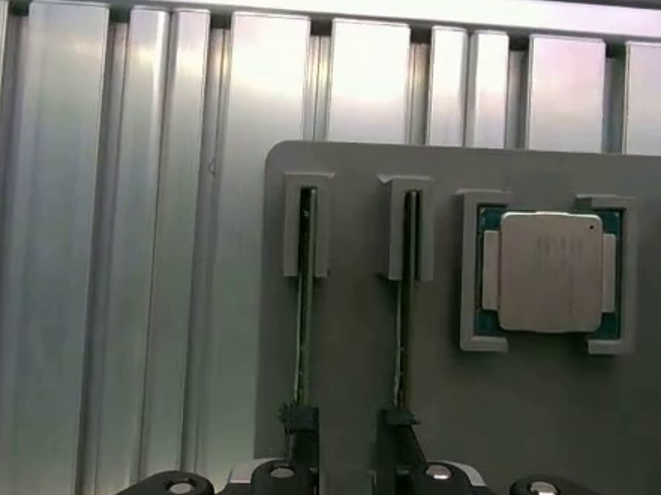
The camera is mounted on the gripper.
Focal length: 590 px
Input: If one sentence says the grey parts holder near <516, 422> is not left of centre and another says the grey parts holder near <516, 422> is not right of centre, which sentence is correct, the second or the first?
Output: The first
Input: Would you be wrong to say the grey parts holder near <516, 422> is in neither the centre nor the left of the picture?
Output: No
